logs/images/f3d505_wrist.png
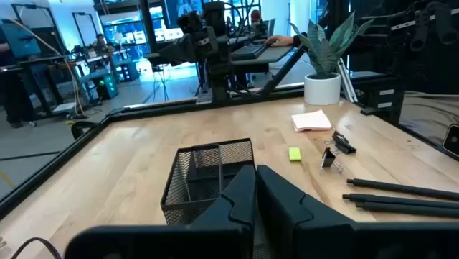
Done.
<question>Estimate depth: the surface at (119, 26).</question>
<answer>422.2 cm</answer>
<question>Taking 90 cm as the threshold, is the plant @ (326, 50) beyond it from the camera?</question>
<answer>Nope</answer>
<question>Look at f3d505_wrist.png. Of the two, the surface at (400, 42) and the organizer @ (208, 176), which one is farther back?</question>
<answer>The surface at (400, 42)</answer>
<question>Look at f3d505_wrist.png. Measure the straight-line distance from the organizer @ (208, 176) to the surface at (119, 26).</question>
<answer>485.2 cm</answer>
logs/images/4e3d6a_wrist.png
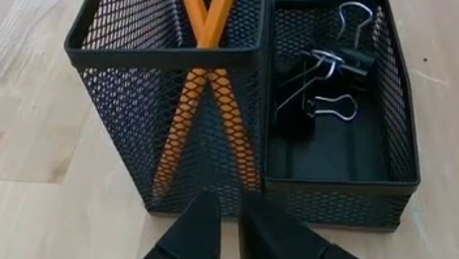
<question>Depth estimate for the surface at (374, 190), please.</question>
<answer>15.8 cm</answer>
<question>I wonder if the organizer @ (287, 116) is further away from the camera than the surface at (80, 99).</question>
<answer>Nope</answer>
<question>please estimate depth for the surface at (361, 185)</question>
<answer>15.8 cm</answer>
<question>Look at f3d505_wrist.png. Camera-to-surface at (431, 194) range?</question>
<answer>29.7 cm</answer>
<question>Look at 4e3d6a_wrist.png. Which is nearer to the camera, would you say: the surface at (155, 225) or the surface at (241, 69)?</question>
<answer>The surface at (241, 69)</answer>
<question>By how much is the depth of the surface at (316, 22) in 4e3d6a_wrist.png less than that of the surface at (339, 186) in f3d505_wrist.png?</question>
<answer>11.7 cm</answer>
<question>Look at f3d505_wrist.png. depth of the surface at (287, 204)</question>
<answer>6.8 cm</answer>
